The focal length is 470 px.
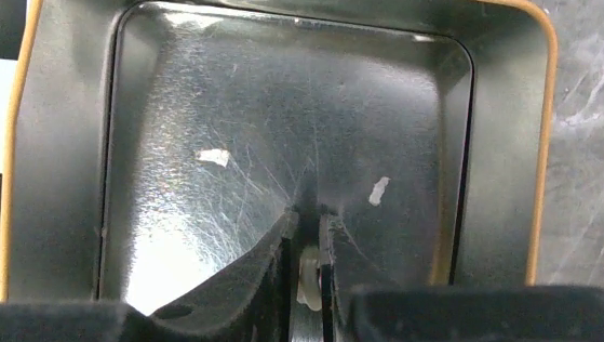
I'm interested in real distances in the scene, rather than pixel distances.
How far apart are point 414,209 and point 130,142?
0.305ft

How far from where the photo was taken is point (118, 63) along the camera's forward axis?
14.5 cm

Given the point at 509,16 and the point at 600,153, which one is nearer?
the point at 509,16

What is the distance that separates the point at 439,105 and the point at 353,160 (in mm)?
33

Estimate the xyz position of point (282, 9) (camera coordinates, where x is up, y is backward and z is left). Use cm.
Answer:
(4.9, -14.3, 0.6)

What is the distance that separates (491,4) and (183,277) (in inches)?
4.72

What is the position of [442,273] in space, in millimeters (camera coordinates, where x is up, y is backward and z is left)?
(-34, -156, -47)

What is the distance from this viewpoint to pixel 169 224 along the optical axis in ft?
0.50

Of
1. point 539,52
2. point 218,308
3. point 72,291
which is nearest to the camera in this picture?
point 218,308

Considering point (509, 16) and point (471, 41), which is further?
point (471, 41)

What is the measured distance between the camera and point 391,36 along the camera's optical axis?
0.15 metres

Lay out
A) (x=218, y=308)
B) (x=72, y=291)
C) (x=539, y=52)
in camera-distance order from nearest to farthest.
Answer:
(x=218, y=308)
(x=539, y=52)
(x=72, y=291)

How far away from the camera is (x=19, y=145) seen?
0.344 feet

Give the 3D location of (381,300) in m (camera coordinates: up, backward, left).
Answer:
(-0.010, -0.035, -0.006)

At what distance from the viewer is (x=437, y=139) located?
151 millimetres

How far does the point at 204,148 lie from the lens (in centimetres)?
15.0

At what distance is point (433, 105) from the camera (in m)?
0.15

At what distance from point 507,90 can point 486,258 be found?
0.160ft

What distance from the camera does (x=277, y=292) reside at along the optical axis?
109 millimetres

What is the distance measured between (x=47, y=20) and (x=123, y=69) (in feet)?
0.13

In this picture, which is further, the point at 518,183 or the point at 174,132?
the point at 174,132

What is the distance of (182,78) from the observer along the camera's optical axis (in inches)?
5.78

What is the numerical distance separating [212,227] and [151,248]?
20 millimetres
